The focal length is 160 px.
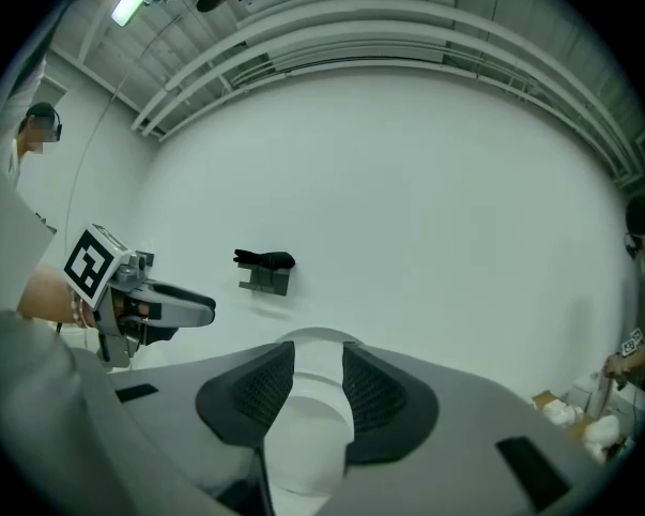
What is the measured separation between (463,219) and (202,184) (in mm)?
1384

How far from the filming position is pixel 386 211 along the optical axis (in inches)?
21.81

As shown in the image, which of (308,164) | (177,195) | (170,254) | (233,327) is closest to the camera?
(233,327)

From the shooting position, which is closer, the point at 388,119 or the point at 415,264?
the point at 415,264

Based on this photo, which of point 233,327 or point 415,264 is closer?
point 415,264

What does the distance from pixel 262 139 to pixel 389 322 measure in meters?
1.11

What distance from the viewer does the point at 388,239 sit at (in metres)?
0.53

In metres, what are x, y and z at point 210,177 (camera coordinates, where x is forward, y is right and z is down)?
(0.848, -0.714, -0.522)

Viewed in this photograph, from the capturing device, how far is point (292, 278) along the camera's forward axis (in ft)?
1.91

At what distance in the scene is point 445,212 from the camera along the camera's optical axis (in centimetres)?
50.3

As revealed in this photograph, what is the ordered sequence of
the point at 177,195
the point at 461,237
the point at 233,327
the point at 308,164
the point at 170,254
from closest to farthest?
the point at 461,237
the point at 233,327
the point at 308,164
the point at 170,254
the point at 177,195

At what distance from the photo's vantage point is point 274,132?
2.599 ft

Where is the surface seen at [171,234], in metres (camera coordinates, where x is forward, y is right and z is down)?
(0.835, -1.003, -0.160)

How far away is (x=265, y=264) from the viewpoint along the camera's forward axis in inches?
19.19

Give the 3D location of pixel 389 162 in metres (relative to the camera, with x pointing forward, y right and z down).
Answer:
(0.591, 0.280, -0.397)

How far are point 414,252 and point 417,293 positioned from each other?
0.453 ft

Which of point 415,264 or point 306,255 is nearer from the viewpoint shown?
point 415,264

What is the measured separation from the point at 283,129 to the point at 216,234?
0.70 m

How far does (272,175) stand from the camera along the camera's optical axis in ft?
2.34

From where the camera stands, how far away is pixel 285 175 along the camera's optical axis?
69.4cm

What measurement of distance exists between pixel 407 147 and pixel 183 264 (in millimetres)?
1278

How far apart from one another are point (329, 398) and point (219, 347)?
0.56m

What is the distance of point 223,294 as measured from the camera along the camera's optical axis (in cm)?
63.8
